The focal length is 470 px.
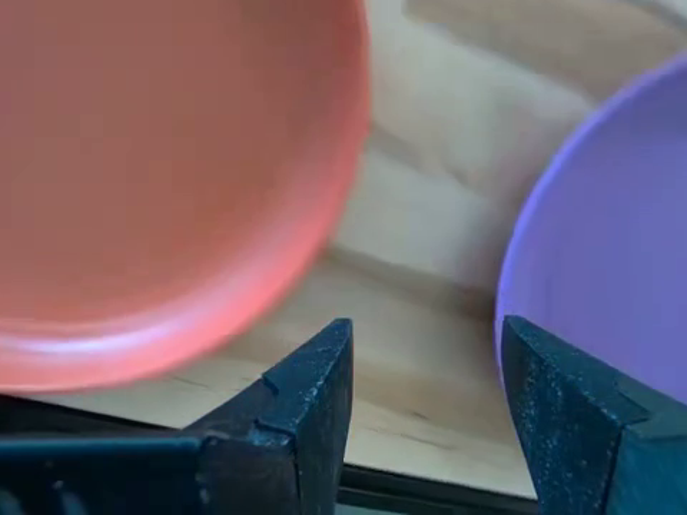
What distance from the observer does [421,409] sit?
21.0 cm

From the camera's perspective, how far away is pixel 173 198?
17.0cm

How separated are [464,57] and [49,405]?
8.12 inches

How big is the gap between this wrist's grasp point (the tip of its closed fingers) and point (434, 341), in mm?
98

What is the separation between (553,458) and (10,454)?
7.5 cm

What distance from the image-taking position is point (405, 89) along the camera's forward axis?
173mm

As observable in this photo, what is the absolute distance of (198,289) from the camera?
6.84 inches

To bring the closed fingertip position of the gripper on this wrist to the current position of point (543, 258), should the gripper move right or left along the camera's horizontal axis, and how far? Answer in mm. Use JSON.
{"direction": "right", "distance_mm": 62}

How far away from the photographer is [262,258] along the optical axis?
0.549ft

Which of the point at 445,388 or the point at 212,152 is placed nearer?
the point at 212,152

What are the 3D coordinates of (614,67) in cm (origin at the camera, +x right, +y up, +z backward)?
(11.0, 7.7, -17.8)

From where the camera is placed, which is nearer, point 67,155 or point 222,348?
point 67,155

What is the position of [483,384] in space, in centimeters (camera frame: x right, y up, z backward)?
(6.5, -5.9, -21.0)

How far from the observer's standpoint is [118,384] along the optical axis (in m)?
0.16

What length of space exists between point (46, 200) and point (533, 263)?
0.18m

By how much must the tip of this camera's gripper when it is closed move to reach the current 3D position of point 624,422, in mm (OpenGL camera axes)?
(16, -3, 50)

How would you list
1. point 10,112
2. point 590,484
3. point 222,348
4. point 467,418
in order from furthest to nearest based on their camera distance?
point 467,418 → point 222,348 → point 10,112 → point 590,484

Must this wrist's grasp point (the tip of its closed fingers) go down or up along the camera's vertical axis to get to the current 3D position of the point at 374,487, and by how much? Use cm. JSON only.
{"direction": "down", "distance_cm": 9.0}

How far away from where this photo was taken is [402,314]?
7.74 inches

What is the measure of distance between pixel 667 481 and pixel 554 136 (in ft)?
0.53

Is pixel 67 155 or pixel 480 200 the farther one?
pixel 480 200

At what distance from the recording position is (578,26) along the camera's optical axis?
0.566 feet

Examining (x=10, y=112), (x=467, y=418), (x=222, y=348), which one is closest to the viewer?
(x=10, y=112)

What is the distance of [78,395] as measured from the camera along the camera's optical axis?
7.44 inches

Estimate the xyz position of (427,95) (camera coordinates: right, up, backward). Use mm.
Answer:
(32, 62, -174)

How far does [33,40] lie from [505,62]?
16.1cm
